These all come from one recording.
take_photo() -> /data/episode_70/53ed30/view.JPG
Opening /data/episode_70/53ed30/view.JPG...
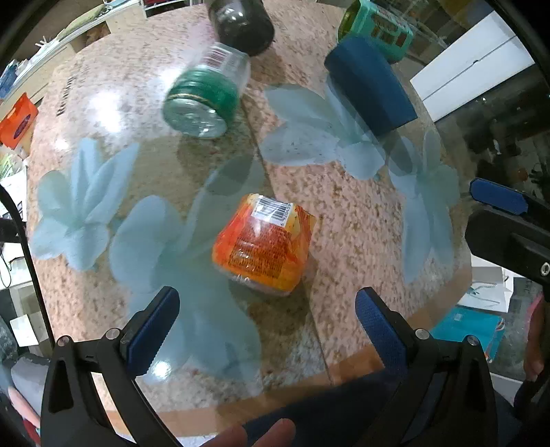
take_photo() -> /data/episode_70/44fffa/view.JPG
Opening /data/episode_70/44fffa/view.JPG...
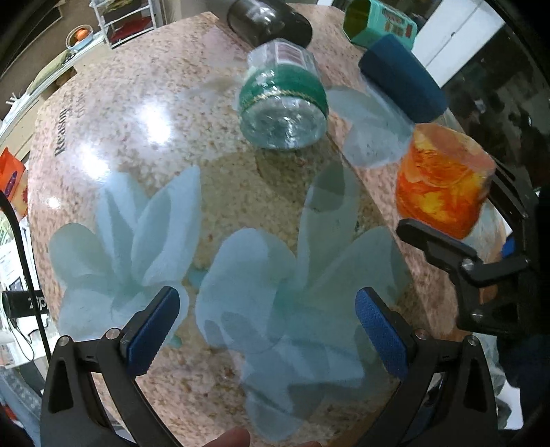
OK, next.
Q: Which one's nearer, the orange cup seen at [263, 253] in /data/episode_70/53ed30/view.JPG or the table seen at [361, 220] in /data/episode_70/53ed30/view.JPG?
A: the orange cup
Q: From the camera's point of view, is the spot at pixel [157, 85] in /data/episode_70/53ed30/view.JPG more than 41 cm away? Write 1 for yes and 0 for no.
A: 0
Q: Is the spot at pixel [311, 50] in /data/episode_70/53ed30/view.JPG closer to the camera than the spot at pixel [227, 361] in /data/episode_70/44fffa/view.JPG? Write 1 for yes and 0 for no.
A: 0
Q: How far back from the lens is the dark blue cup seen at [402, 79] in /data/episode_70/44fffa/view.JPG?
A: approx. 16.5 cm
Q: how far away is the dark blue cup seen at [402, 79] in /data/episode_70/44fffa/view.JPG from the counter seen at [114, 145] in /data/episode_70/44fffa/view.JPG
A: approx. 31.8 cm
